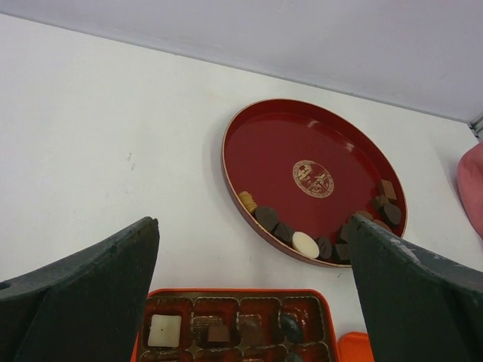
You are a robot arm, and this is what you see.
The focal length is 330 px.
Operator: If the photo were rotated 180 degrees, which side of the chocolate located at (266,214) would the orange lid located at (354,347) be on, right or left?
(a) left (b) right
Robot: (a)
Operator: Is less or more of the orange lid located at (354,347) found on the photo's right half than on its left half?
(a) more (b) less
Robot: (a)
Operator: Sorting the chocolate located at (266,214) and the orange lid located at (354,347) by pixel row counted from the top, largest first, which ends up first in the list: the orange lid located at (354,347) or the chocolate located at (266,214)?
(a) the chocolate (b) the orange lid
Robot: (b)
